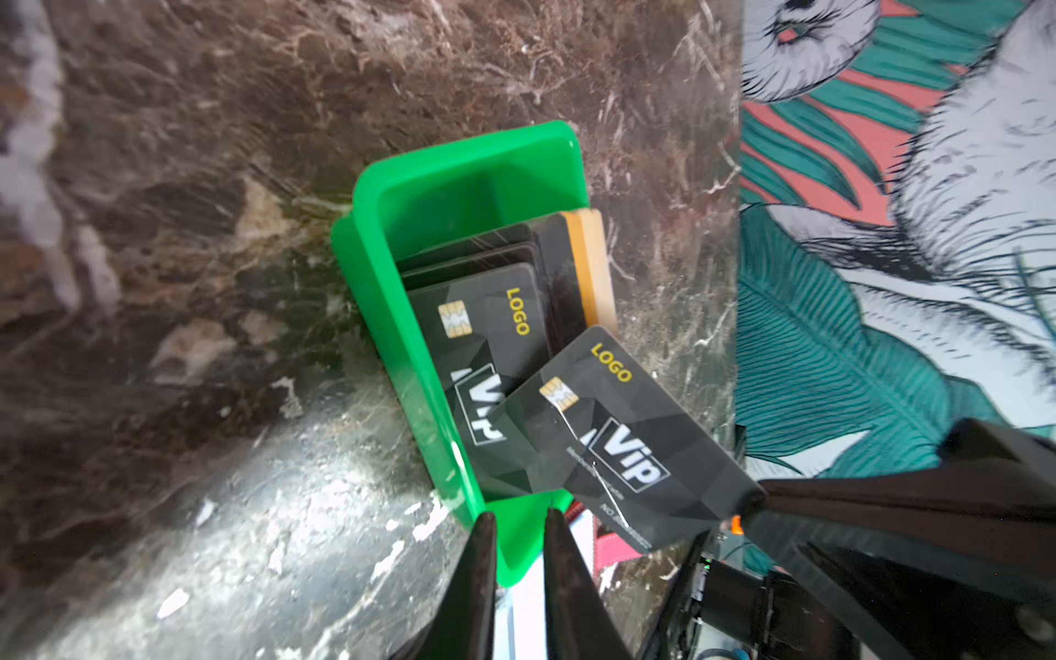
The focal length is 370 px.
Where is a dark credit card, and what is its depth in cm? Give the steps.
Location: (625, 450)
Edge pixels: (535, 373), (692, 536)
Span in the image = sqrt((692 - 535)^2 + (536 - 373)^2) = 226 px
True span ≈ 8.4 cm
Depth = focal length * true span / span in the image = 370 * 8.4 / 226 = 13.8 cm
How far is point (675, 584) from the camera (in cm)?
39.9
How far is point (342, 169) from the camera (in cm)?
11.6
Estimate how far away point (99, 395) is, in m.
0.08
